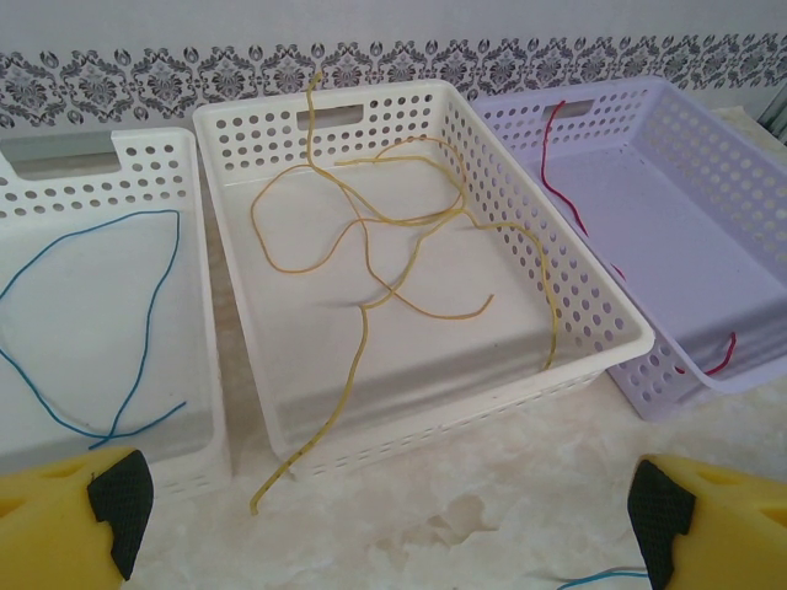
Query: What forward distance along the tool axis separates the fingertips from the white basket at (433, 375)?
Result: I'd say 242mm.
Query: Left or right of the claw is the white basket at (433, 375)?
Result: Right, no doubt.
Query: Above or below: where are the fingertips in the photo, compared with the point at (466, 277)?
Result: The fingertips appear below the point at (466, 277) in the photo.
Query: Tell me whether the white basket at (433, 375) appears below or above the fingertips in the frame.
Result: The white basket at (433, 375) appears above the fingertips in the frame.
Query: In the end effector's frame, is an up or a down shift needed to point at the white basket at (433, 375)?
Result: It's down.
